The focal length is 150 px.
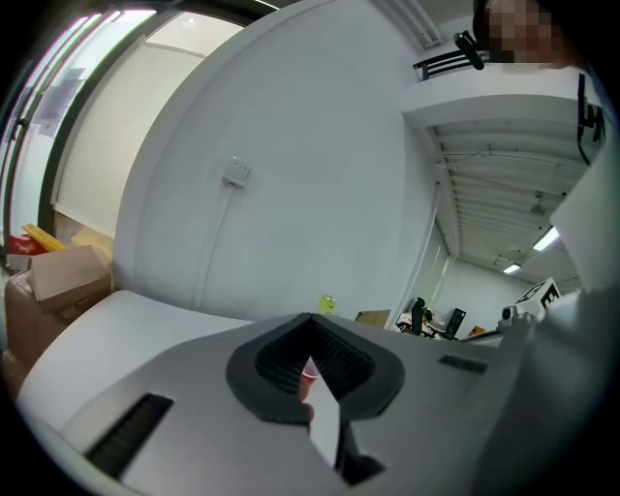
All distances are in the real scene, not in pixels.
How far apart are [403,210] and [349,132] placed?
0.764m

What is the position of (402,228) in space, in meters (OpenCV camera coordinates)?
(0.780, -0.158, 1.102)

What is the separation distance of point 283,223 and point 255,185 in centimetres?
18.0

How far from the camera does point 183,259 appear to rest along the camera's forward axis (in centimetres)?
41.4

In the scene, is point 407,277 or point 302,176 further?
point 407,277

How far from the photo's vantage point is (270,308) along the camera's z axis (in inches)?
25.25

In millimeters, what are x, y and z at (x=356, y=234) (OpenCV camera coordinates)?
(273, -69, 816)

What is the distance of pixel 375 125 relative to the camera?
701 mm

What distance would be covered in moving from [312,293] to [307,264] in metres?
0.169

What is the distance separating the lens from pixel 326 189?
64.3 cm

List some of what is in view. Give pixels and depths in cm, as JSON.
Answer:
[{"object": "cup", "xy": [308, 368], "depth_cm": 28.9}]

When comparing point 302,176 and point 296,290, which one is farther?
point 296,290

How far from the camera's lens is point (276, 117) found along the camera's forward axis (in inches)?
17.61

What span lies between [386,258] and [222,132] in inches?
47.78

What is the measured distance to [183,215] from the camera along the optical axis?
38.6 centimetres

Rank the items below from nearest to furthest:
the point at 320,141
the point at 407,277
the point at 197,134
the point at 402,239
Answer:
the point at 197,134 < the point at 320,141 < the point at 402,239 < the point at 407,277

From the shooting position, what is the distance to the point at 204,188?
0.402m

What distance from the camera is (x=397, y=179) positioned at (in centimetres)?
92.3
